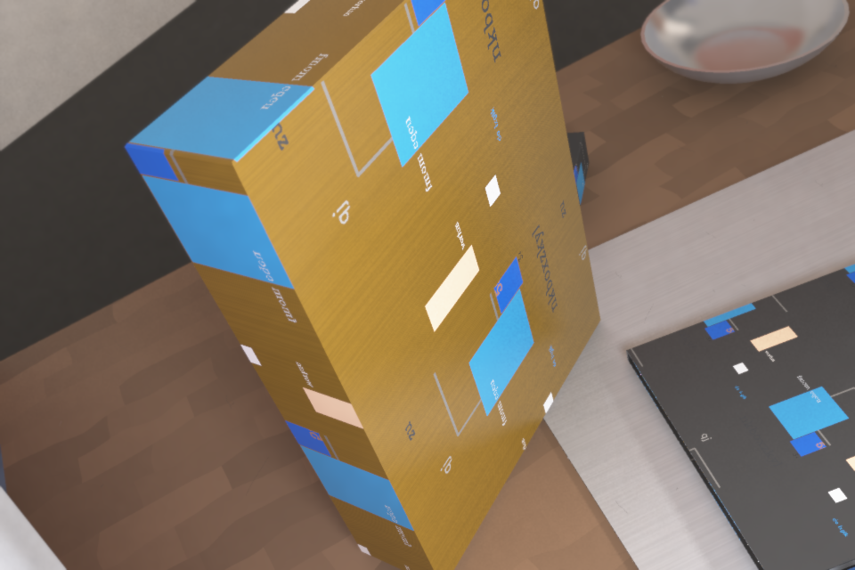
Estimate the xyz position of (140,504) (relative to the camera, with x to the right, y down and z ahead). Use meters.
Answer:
(-0.178, 0.136, 0.539)

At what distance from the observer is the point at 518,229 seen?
17.05 inches

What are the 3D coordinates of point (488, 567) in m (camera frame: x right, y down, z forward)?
(0.031, 0.145, 0.447)

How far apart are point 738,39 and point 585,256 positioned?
347 mm

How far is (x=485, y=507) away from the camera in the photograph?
46.4 cm

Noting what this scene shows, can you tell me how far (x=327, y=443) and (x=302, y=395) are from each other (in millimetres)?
34

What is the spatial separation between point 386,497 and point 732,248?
30.0 cm

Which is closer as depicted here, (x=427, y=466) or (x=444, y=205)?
(x=444, y=205)

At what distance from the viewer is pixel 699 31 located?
760 millimetres

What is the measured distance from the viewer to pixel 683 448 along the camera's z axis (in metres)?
0.464

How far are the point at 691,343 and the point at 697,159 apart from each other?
0.194m

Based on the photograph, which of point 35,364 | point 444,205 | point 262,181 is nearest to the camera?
point 262,181

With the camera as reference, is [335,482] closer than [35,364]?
Yes

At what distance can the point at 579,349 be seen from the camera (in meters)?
0.528

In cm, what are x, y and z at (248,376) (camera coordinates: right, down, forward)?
(-12.4, 6.3, 59.9)

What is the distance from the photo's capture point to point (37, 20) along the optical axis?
8.262ft

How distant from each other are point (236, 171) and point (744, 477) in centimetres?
30.1

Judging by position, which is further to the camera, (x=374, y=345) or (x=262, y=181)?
(x=374, y=345)

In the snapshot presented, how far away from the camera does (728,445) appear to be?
0.449m

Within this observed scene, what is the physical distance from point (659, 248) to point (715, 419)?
6.03 inches

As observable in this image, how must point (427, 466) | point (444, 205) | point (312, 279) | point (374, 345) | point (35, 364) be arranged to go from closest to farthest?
point (312, 279) < point (374, 345) < point (444, 205) < point (427, 466) < point (35, 364)

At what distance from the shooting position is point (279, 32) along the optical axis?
33.2cm

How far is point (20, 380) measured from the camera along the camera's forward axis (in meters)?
0.661
